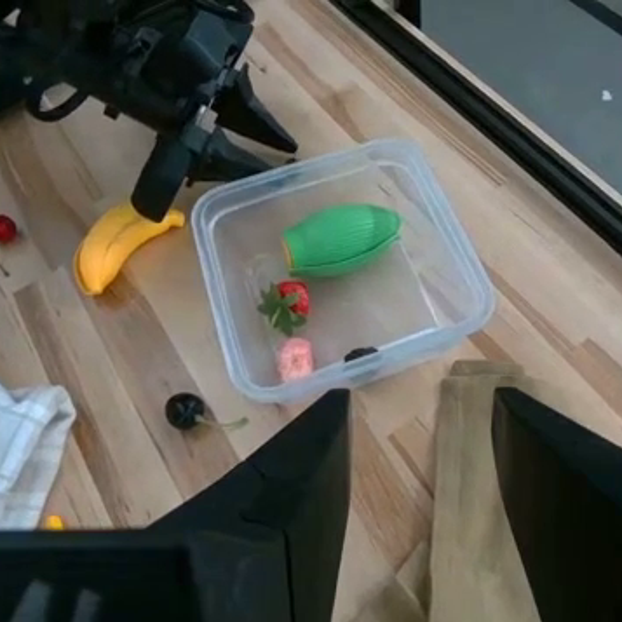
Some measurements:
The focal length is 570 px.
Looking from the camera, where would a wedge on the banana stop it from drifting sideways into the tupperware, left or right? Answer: right
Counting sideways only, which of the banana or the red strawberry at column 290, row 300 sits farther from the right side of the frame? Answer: the banana
